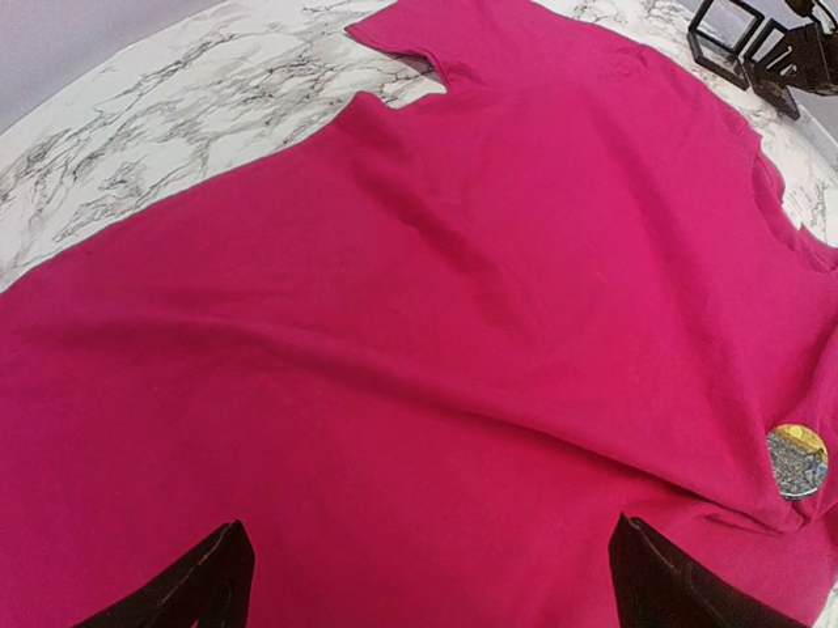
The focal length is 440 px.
Q1. How far apart are the fingertips and the crimson-pink T-shirt at 521,308, in centimetres? Leave out the unit.
A1. 13.1

